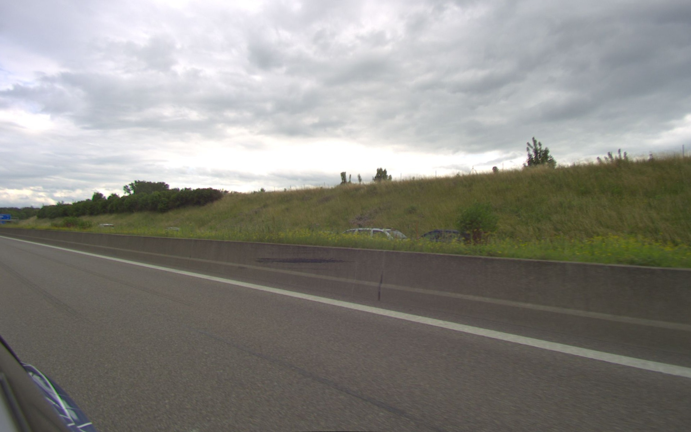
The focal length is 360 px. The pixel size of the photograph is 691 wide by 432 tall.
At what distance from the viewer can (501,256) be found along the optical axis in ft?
18.8

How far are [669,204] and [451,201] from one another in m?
19.0

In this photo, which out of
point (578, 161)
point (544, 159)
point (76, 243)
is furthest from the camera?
point (544, 159)

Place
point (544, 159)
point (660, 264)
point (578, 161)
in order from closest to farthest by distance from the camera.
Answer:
point (660, 264) → point (578, 161) → point (544, 159)

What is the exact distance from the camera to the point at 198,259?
11217 mm

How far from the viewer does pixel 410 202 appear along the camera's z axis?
46.4 metres

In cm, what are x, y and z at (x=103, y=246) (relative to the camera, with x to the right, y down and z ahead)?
(-1162, 151, 1762)

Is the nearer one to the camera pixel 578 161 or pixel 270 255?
pixel 270 255

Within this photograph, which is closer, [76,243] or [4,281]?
[4,281]

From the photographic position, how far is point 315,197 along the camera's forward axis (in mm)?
62159

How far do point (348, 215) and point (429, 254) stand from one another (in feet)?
145

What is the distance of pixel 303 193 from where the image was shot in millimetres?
65871

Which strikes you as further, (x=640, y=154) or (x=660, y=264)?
(x=640, y=154)

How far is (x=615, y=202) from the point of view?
3073 cm

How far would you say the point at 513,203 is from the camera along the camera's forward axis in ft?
120

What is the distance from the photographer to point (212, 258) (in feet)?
34.8

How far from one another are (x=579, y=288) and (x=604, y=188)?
35574mm

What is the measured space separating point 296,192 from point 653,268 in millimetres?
66003

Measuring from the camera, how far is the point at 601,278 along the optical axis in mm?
4512

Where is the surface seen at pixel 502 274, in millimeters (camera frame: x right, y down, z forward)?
(2411, 855, 5315)

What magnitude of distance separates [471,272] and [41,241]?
32879 mm

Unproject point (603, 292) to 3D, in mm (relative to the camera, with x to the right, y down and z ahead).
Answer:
(3312, 952, 4521)

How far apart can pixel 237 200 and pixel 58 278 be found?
70662mm
